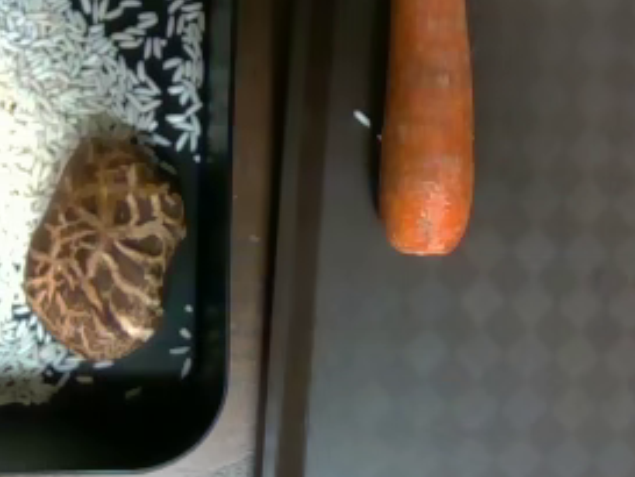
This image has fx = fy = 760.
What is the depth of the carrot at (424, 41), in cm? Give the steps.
Physical span ≈ 2.3 cm
Opposite edges: (391, 41), (468, 41)
Span in pixels = 468 - 391 = 77 px
Distance = focal length × physical span / span in pixels = 760 × 2.3 / 77 = 22.7 cm
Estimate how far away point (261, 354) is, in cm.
24.3
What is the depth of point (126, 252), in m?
0.214
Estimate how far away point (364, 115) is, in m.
0.247
